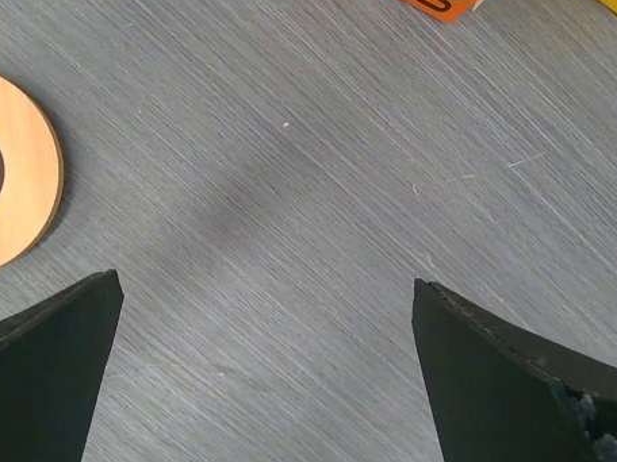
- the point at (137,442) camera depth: 333 millimeters.
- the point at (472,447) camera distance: 108 millimeters.
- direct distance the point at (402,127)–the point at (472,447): 271 millimeters.
